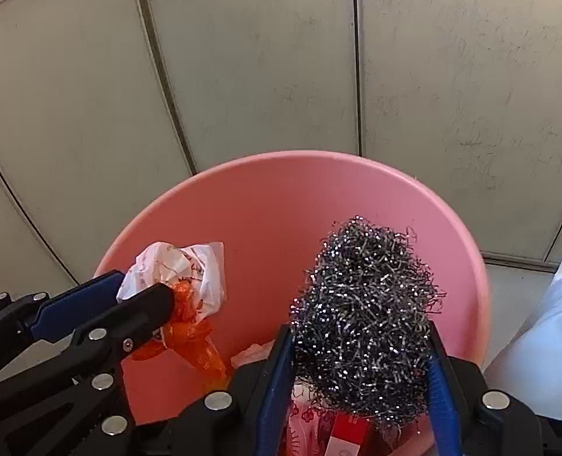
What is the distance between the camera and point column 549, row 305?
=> Approximately 6.7 in.
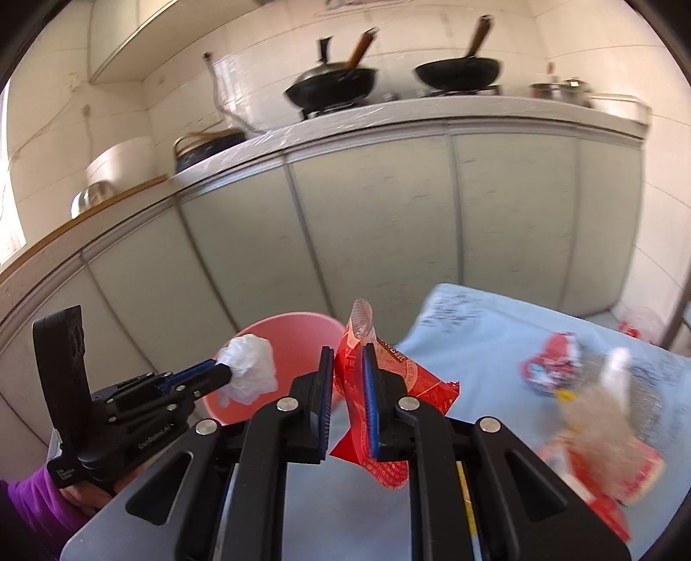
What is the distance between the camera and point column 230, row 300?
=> Approximately 33.6 in.
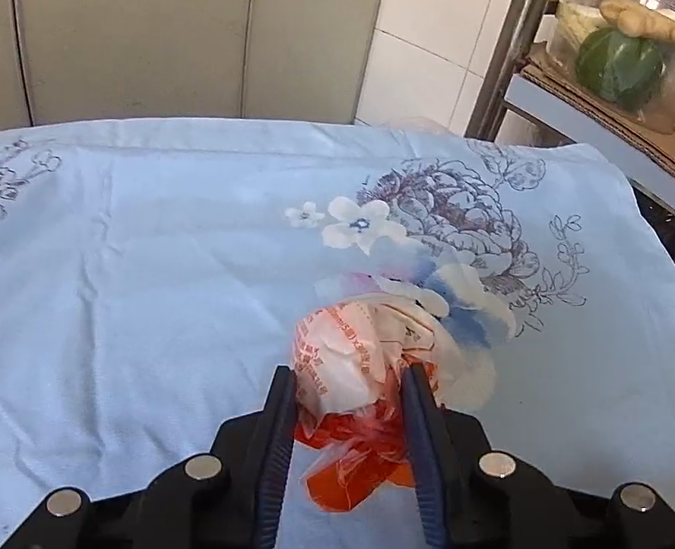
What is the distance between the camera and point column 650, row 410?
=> Approximately 8.4 in.
